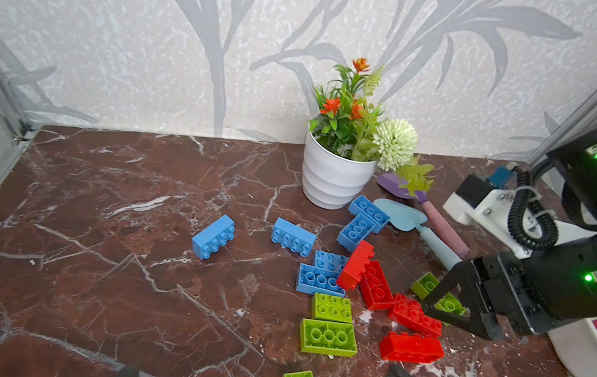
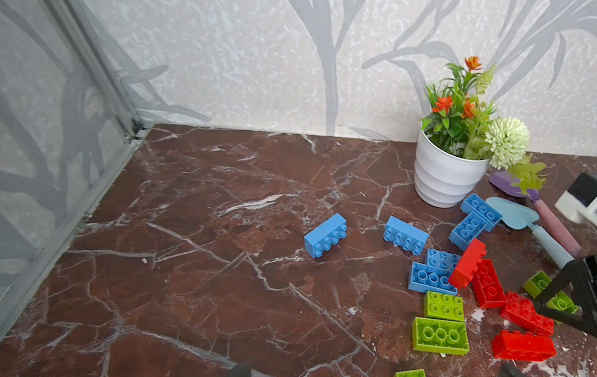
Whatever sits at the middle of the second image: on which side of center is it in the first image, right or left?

left

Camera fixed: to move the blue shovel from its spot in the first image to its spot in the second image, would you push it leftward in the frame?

no

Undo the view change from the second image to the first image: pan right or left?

left

